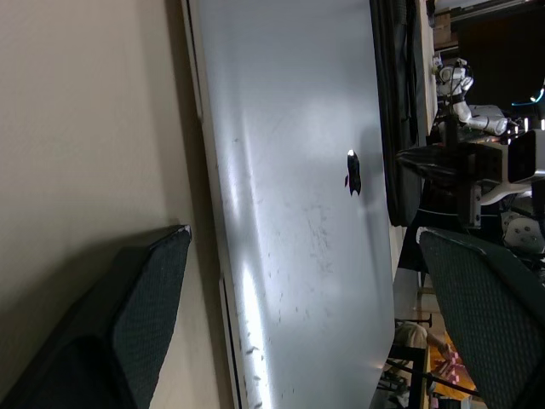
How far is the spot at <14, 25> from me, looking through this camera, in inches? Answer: 2.7in
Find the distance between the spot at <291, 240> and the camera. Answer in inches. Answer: 4.8in
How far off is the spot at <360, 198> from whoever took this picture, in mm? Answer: 213mm
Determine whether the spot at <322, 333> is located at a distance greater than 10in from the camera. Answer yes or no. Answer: No
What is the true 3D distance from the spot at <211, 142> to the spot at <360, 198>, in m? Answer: 0.139m
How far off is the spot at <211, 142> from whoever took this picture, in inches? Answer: 3.8in
